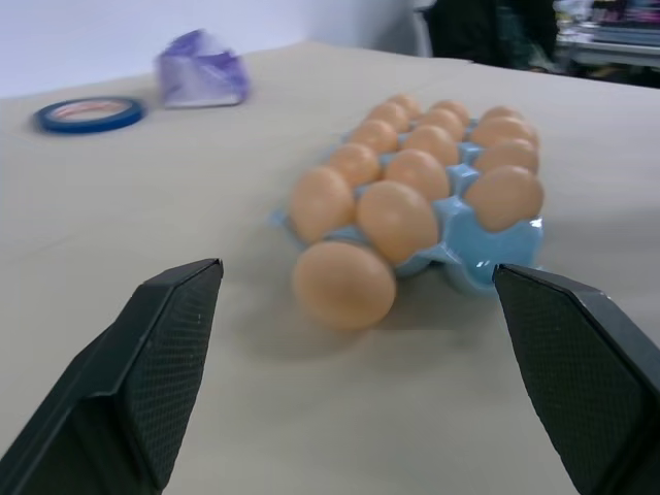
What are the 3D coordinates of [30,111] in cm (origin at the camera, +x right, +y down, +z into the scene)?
(-34.6, -15.8, 46.8)

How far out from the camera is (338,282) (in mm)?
179

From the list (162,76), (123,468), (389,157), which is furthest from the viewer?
(162,76)

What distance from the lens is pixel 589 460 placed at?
0.07 m

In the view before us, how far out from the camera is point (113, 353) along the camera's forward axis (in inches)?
2.39

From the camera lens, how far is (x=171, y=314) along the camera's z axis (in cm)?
7.1

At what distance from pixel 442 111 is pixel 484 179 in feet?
0.35

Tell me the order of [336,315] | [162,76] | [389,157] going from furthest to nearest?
[162,76], [389,157], [336,315]

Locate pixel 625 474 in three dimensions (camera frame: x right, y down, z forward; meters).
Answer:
(0.045, 0.034, 0.060)

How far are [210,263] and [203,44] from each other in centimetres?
47.5

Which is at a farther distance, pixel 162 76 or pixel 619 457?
pixel 162 76

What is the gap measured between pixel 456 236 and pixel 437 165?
4.8cm

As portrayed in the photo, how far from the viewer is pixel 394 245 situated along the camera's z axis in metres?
0.20

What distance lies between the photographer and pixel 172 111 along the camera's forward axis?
1.561ft

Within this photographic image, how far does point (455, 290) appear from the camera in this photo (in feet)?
0.71

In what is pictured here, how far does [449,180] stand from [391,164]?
41mm

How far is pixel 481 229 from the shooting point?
0.23 metres

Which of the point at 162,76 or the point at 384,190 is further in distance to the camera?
the point at 162,76

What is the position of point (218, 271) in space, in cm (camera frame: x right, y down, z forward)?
(-2.7, 0.6, 9.9)

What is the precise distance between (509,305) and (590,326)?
0.03m

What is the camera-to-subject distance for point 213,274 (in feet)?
0.32

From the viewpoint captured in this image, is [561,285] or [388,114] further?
[388,114]
